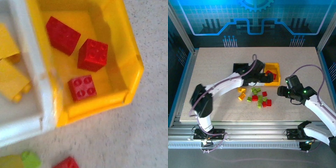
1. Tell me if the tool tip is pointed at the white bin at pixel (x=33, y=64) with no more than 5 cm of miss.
No.
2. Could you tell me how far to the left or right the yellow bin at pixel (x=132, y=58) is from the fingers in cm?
Right: 4 cm.
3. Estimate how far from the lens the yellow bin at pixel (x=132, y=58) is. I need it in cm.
Around 22 cm.
